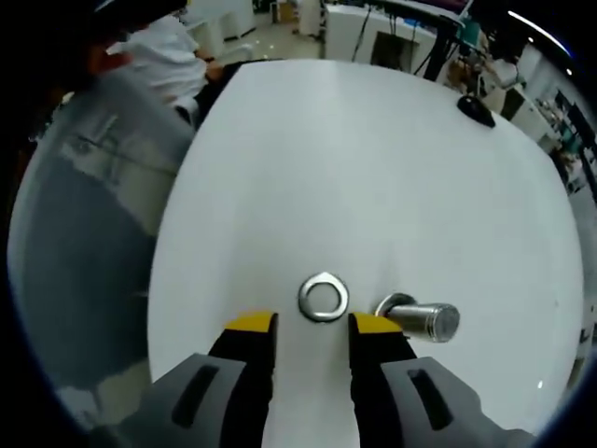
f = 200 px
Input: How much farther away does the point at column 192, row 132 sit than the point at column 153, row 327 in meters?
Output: about 0.090 metres
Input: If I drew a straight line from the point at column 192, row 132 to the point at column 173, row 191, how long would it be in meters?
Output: about 0.100 metres
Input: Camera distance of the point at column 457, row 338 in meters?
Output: about 0.110 metres
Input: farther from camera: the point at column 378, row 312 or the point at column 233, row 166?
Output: the point at column 233, row 166
